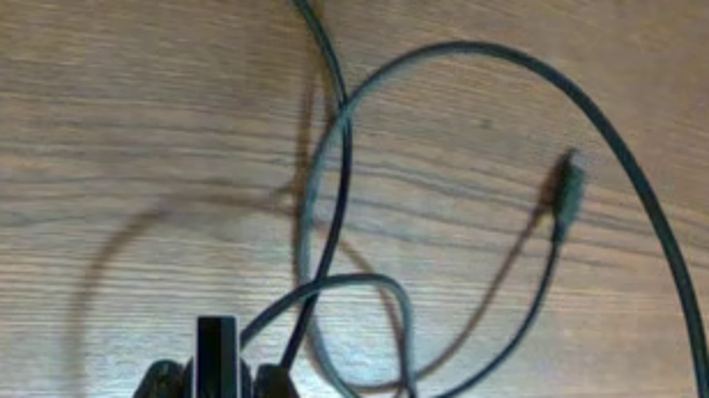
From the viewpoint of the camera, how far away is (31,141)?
199mm

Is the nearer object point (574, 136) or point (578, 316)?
point (574, 136)

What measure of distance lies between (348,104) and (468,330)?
12.3 centimetres

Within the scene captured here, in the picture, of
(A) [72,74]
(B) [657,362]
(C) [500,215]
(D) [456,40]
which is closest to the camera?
(A) [72,74]

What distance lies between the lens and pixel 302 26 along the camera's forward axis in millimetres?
243

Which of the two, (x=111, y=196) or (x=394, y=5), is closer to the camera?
(x=111, y=196)

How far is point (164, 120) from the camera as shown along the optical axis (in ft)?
0.73

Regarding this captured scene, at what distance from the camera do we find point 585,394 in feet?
1.31

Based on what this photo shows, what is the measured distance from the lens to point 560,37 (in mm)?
320

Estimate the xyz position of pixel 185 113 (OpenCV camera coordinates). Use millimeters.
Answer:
(-53, -26, 226)

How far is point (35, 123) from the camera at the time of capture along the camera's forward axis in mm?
198

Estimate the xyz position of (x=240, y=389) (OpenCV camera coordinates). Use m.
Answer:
(-0.013, 0.021, 0.084)

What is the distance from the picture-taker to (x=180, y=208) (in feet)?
0.77

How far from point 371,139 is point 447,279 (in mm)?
76

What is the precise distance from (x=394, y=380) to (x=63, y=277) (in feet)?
0.49

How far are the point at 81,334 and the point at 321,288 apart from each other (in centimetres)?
8.9

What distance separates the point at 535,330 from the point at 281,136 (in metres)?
0.17

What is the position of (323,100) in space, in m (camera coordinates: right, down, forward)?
(-0.011, -0.034, 0.257)

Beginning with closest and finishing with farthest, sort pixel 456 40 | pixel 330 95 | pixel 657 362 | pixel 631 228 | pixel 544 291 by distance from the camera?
pixel 330 95 → pixel 456 40 → pixel 544 291 → pixel 631 228 → pixel 657 362

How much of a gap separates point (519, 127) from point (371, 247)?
0.08m

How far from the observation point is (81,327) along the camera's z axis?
0.22 metres

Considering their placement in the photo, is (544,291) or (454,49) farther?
(544,291)

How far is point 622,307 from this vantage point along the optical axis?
39.9 cm
